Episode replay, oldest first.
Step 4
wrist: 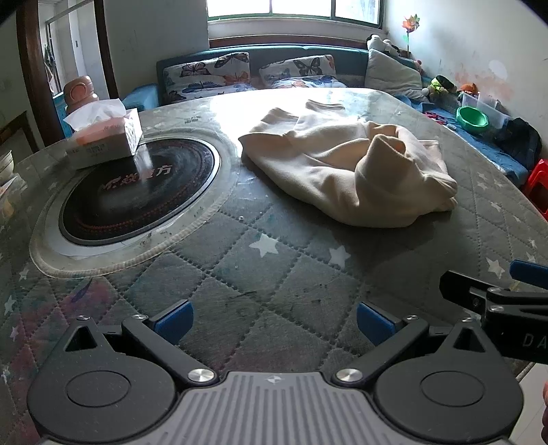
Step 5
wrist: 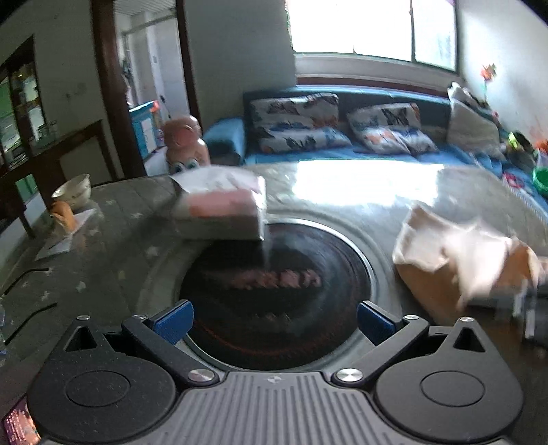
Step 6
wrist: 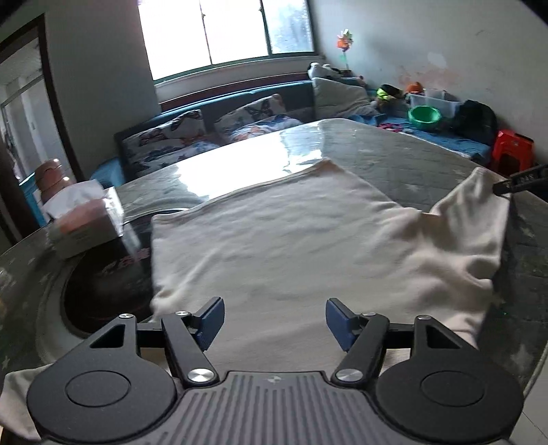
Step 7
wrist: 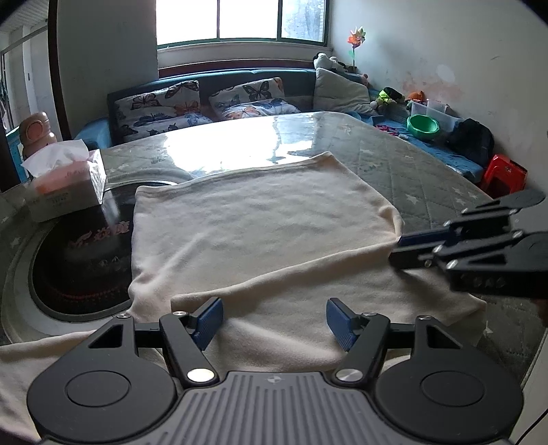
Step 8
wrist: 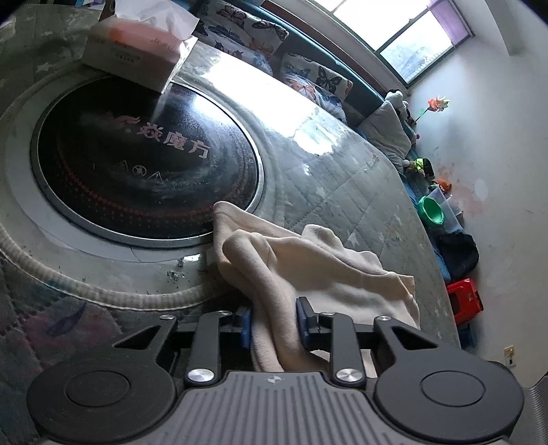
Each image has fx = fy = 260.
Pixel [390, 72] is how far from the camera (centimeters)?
222.2

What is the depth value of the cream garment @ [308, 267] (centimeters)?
19.4

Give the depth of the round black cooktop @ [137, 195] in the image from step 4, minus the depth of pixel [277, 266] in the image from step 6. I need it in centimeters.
3.8

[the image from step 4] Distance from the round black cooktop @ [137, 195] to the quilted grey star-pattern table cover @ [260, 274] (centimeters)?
19.0

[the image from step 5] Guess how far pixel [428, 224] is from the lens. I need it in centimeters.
34.8

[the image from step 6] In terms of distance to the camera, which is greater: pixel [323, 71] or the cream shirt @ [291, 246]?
pixel [323, 71]

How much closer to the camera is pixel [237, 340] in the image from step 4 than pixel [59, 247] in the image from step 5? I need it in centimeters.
21.7

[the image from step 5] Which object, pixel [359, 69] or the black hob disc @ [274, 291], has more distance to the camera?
pixel [359, 69]

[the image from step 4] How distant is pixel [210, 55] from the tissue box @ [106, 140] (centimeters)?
163.4

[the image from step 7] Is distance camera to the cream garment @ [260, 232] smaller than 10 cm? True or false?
False.

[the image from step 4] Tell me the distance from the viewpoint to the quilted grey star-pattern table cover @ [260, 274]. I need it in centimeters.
19.4

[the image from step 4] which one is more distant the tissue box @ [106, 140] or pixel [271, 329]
tissue box @ [106, 140]

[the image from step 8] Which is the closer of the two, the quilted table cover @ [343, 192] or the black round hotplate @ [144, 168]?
black round hotplate

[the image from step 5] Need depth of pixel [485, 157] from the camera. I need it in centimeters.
138.1

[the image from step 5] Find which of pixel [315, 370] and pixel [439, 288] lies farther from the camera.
pixel [439, 288]

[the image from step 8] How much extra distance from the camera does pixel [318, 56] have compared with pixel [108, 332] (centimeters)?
139.6

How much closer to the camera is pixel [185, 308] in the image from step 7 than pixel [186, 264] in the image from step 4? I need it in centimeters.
3.9

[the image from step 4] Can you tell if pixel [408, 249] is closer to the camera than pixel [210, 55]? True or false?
True.

